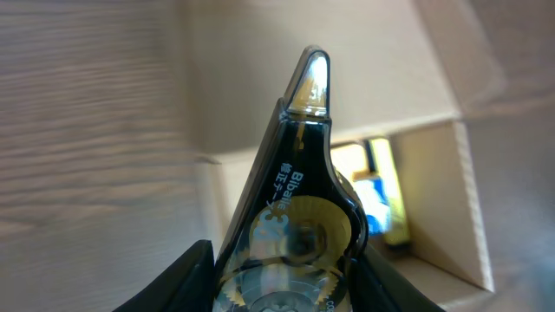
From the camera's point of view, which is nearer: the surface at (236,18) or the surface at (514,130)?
The surface at (236,18).
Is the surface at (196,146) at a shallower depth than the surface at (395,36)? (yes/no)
No.
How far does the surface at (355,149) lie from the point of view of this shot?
Approx. 11.1 inches.
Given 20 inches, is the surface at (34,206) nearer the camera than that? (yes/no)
Yes.
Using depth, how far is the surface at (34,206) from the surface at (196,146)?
Approx. 6.0 inches.
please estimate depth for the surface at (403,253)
Approx. 11.5 inches.
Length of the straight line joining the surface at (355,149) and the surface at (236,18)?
Approx. 6.4 inches.
